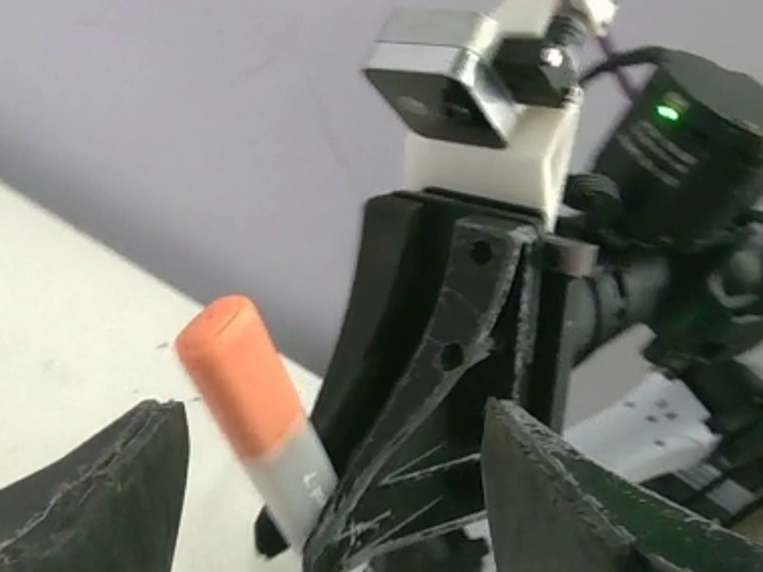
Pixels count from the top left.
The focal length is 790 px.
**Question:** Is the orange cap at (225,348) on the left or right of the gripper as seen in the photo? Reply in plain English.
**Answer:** With the gripper as reference, the orange cap at (225,348) sits to the left.

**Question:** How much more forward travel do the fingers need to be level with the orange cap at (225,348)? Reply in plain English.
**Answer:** Projected onto the approach axis, the distance from the fingertips to the orange cap at (225,348) comes to 3.7 cm.

